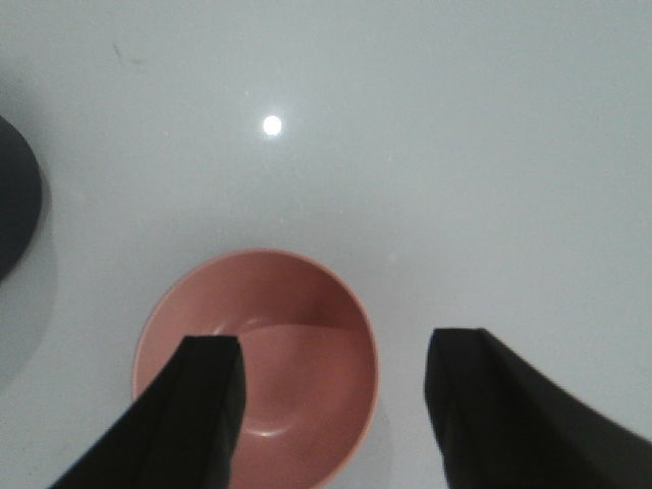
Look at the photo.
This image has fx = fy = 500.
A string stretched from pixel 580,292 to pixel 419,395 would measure 13 cm.
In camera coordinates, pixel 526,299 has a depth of 34 cm.
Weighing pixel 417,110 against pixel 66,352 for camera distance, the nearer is pixel 66,352.
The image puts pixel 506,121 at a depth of 39 cm.
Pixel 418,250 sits 35 cm from the camera.
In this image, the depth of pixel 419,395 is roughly 32 cm.
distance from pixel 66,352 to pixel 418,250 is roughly 25 cm
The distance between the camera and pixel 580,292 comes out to 34 cm.
